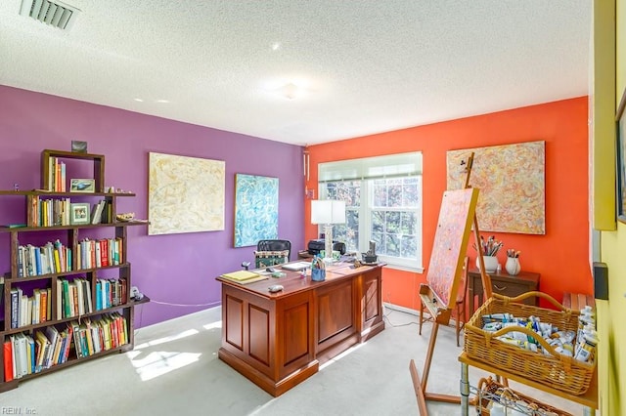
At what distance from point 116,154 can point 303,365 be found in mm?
2892

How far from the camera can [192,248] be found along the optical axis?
12.4 feet

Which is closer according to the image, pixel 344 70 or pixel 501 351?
pixel 501 351

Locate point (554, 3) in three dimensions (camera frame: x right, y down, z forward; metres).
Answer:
(1.26, -1.07, 1.52)

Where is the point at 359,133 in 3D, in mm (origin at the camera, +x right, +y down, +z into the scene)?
(687, -1106, 4316)

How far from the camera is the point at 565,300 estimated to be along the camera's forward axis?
8.44 feet

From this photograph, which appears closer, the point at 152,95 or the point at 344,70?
the point at 344,70

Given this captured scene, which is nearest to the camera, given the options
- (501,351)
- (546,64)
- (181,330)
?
(501,351)

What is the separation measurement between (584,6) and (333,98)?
1819mm

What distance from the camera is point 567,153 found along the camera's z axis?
2863 mm

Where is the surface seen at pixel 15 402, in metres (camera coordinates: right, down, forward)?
(-2.17, 1.42, 2.13)

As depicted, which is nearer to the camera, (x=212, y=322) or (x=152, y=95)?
(x=152, y=95)

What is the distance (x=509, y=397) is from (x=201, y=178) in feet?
12.0

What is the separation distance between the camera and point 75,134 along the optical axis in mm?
2934

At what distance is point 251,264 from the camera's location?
4473 millimetres

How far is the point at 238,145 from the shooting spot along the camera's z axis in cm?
427

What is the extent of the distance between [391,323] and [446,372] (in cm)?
106

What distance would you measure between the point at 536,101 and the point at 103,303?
15.4 ft

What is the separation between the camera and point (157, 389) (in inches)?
90.4

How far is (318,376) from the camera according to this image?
2465mm

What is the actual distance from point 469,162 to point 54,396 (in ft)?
11.7

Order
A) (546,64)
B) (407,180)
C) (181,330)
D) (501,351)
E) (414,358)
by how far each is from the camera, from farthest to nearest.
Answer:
(407,180), (181,330), (414,358), (546,64), (501,351)

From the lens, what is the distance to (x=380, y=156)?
4.24 metres
